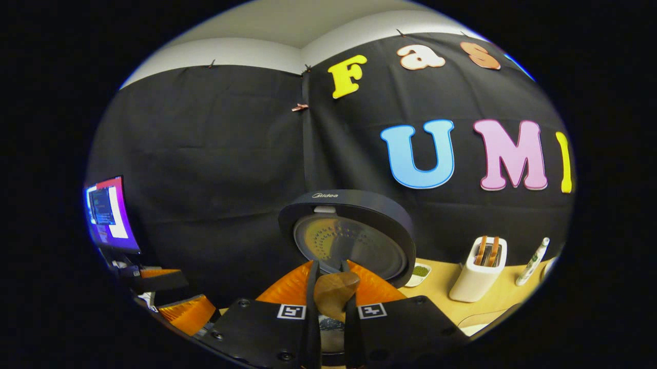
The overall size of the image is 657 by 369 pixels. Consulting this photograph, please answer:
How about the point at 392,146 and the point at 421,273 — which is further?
the point at 392,146

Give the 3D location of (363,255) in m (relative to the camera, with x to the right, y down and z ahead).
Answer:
(0.054, 0.121, 0.236)

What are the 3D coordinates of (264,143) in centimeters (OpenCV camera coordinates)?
(-37.4, -29.6, 87.5)

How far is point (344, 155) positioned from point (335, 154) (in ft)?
0.166

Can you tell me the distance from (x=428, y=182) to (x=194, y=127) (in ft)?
4.116

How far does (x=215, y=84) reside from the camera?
0.681 metres

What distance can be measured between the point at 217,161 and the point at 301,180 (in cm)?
52.4

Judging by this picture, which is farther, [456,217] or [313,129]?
[313,129]

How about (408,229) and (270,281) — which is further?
(270,281)

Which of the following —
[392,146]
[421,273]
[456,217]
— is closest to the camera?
[421,273]

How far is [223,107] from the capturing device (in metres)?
0.754

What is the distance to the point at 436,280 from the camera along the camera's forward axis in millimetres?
404

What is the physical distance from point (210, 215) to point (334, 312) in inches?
40.35

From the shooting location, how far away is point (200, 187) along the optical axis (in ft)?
2.450

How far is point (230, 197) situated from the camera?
0.866 meters

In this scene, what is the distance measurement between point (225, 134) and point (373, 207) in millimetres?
992

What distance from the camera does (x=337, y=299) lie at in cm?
8.0

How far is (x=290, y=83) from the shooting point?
93.8cm

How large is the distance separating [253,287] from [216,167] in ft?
3.307

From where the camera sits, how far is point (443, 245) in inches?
21.81

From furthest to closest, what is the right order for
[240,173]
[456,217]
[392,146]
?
[240,173] > [392,146] > [456,217]

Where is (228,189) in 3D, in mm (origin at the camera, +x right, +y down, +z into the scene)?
(-596, 11, 852)

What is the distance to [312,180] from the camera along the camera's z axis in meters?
0.956
